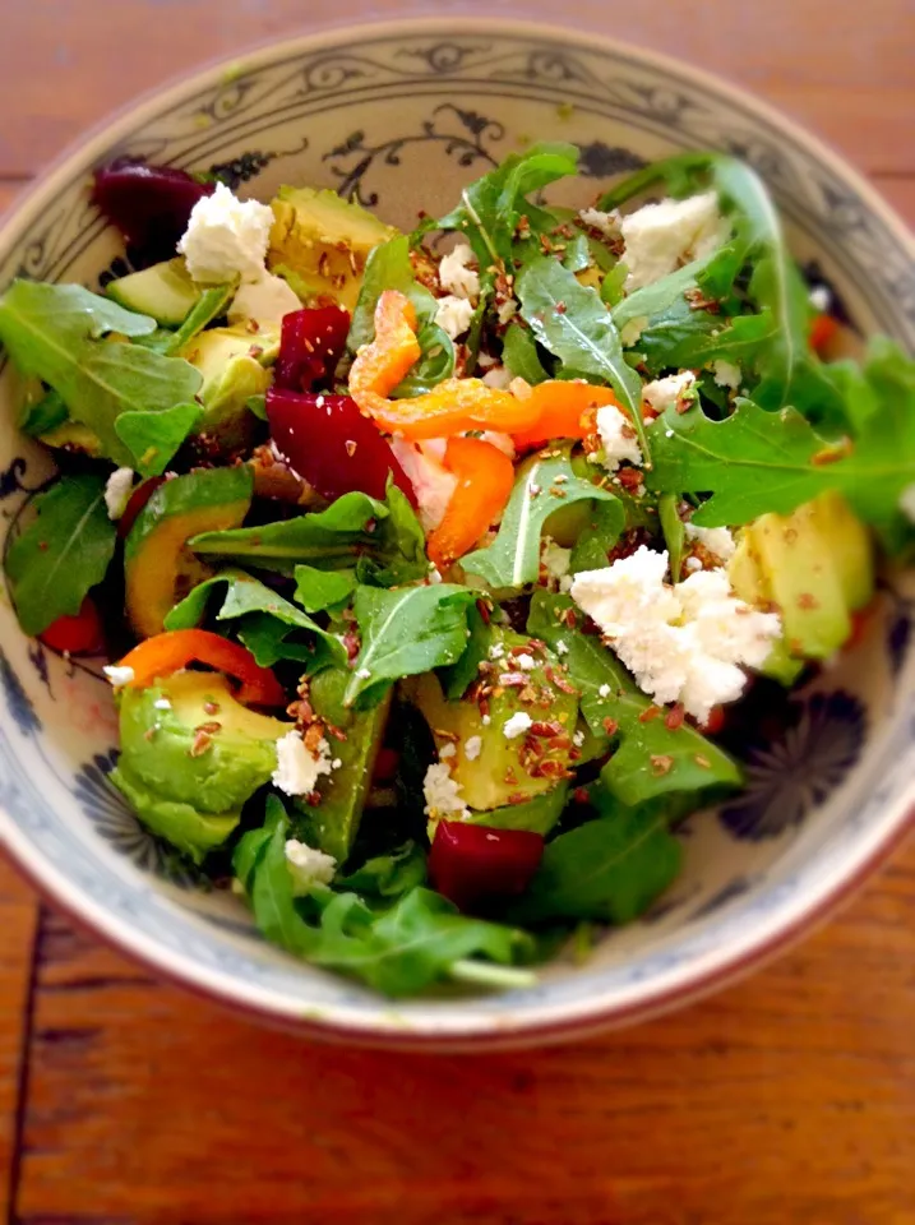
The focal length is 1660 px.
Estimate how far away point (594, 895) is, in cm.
35.2
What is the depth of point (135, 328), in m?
0.380
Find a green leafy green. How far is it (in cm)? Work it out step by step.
Position in the image: (364, 929)
Opposite edges: (236, 873), (509, 975)
Size in pixels = √((509 - 236)² + (975 - 873)²) = 291 px
Physical size ≈ 5.9 cm
Depth = focal length · physical size / size in pixels = 1660 · 5.9 / 291 = 33.7 cm
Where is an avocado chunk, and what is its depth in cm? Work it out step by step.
Position in the image: (351, 770)
Opposite edges: (333, 856), (349, 673)
Size in pixels = √((349 - 333)² + (856 - 673)²) = 184 px
Physical size ≈ 4.0 cm
Depth = focal length · physical size / size in pixels = 1660 · 4.0 / 184 = 36.1 cm
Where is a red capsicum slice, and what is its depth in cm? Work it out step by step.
Position in the image: (203, 652)
Opposite edges: (128, 651), (281, 685)
Size in pixels = √((281 - 128)² + (685 - 651)²) = 157 px
Physical size ≈ 3.5 cm
Depth = focal length · physical size / size in pixels = 1660 · 3.5 / 157 = 37.0 cm
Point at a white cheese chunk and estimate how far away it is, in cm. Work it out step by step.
Position in the image: (676, 631)
Opposite edges: (577, 574), (758, 666)
Size in pixels = √((758 - 577)² + (666 - 574)²) = 203 px
Physical size ≈ 4.3 cm
Depth = focal length · physical size / size in pixels = 1660 · 4.3 / 203 = 35.2 cm
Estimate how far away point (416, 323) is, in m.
0.397
